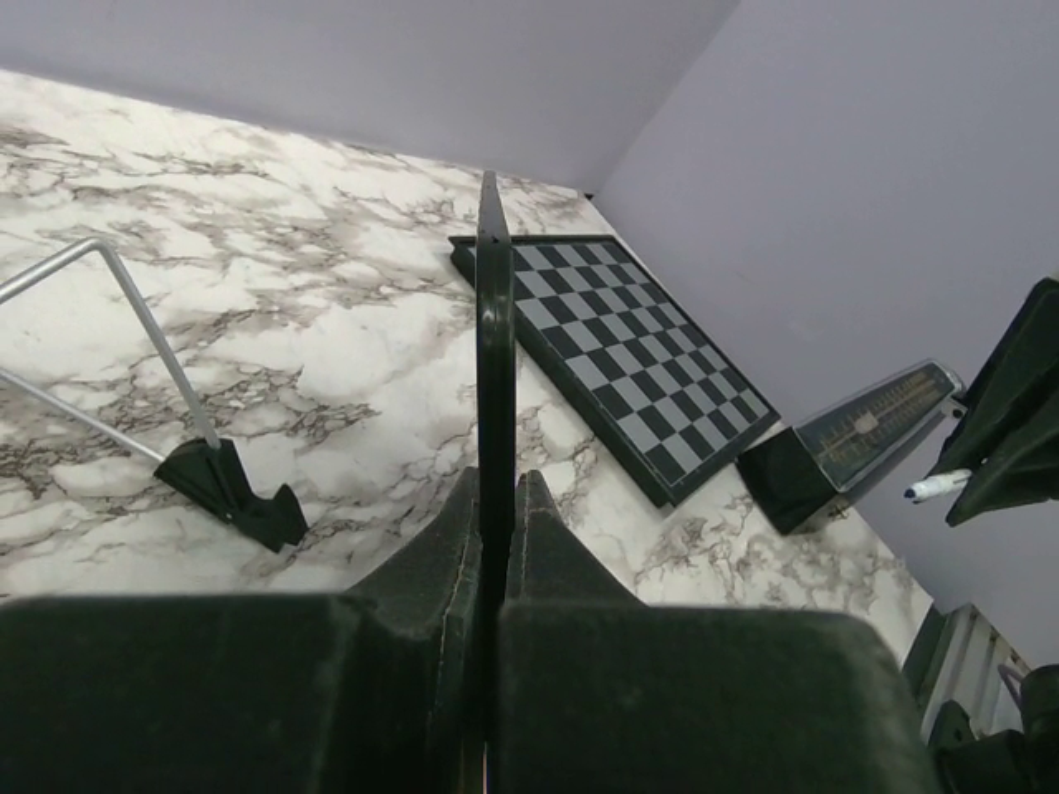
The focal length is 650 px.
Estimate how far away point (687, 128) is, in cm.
89.8
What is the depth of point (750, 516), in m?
0.621
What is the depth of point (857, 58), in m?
0.753
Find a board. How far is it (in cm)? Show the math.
Location: (664, 397)
Edge pixels: (530, 236), (722, 467)
Span in the image = sqrt((722 - 530)^2 + (467 - 236)^2) = 300 px
Actual span ≈ 31.5 cm
Depth = focal length * actual span / span in the image = 650 * 31.5 / 300 = 68.2 cm
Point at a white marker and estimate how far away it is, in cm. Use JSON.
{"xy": [943, 483], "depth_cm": 29.7}
